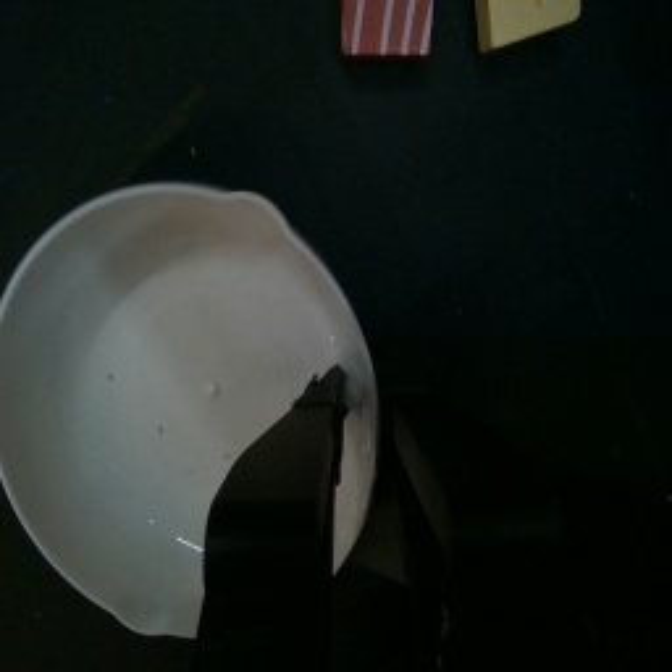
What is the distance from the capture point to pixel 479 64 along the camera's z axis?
120 millimetres

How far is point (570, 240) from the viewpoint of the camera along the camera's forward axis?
0.13m

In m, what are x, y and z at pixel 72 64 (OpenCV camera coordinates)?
(-0.077, -0.058, 0.118)

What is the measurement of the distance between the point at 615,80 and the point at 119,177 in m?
0.15

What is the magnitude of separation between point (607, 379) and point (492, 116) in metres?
0.08

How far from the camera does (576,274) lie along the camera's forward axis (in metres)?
0.14

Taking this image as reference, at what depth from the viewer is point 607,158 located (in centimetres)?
12.7

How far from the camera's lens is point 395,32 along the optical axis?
0.11 meters

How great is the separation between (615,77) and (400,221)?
71 mm

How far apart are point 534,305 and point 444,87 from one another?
6.1cm

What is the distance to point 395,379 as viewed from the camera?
143 millimetres

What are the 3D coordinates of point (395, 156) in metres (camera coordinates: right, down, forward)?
(0.017, -0.041, 0.126)

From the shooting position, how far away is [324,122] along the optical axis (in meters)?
0.12

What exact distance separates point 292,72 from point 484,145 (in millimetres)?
60

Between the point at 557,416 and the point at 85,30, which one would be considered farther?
the point at 557,416

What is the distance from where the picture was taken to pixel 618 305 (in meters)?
0.14

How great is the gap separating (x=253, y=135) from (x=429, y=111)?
0.175ft

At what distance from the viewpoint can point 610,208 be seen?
0.13 m

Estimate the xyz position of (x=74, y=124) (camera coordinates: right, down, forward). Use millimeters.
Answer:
(-78, -47, 121)
